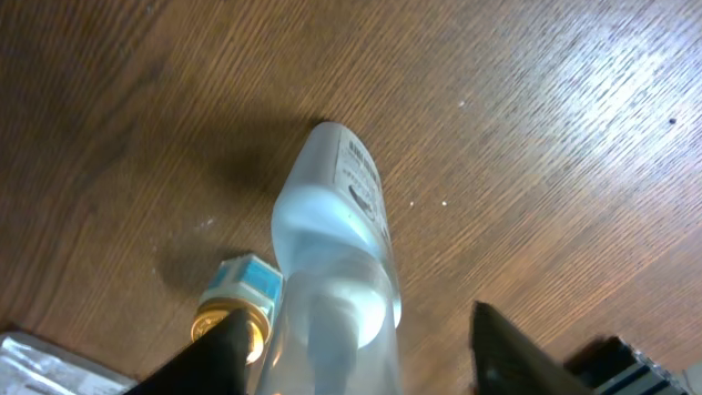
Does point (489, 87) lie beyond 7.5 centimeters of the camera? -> Yes
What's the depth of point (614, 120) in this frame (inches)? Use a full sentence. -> Point (614, 120) is at a depth of 7.2 inches.
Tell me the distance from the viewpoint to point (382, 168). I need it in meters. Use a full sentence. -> Looking through the camera, point (382, 168) is about 0.196 meters away.
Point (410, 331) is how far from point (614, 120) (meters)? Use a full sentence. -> Taking depth into account, point (614, 120) and point (410, 331) are 0.171 meters apart.
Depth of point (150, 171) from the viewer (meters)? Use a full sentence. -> Measured from the camera, point (150, 171) is 0.200 meters away.
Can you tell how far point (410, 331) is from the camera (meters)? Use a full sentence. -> Point (410, 331) sits 0.244 meters from the camera.
